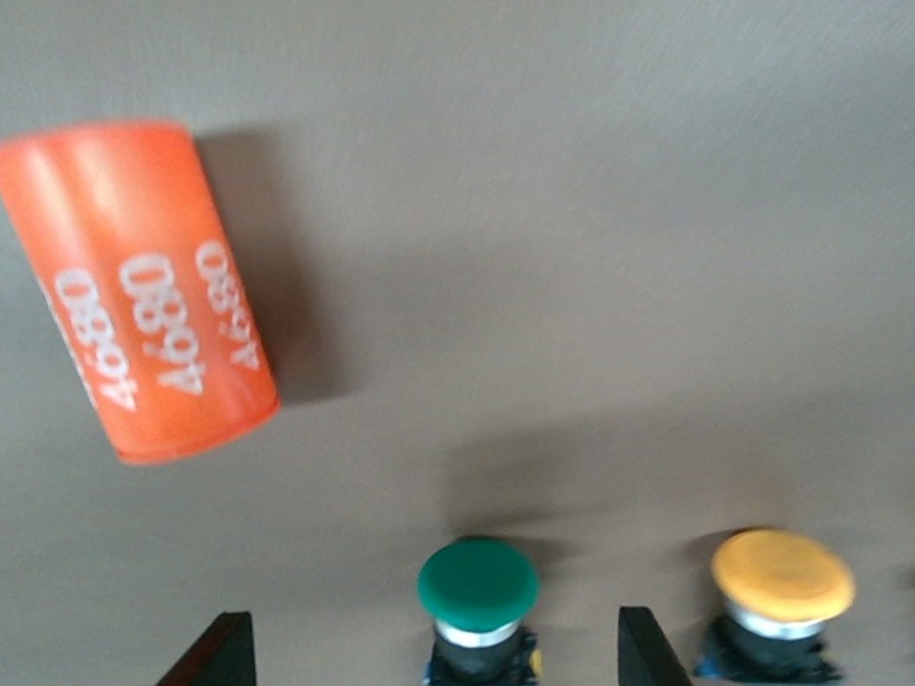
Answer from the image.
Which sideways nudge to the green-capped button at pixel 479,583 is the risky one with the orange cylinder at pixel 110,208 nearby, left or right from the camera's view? left
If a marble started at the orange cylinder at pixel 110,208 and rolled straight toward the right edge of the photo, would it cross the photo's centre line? yes
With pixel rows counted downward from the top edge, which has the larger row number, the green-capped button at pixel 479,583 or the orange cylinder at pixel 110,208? the green-capped button
